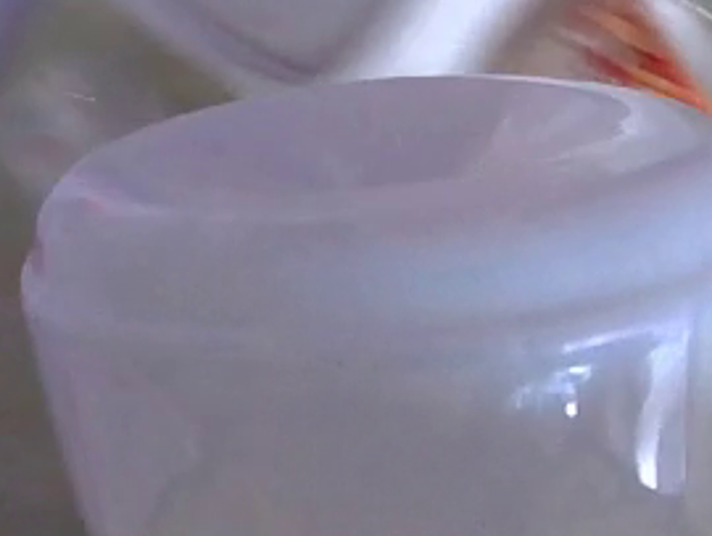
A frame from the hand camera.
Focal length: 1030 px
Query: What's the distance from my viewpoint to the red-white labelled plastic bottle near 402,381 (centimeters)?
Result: around 6cm
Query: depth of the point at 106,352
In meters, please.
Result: around 0.07m
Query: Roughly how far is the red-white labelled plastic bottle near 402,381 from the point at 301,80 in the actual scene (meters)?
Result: around 0.24m
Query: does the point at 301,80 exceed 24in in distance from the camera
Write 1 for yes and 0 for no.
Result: 0
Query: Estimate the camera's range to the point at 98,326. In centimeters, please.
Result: around 7cm
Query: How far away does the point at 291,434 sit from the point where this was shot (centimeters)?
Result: around 6cm
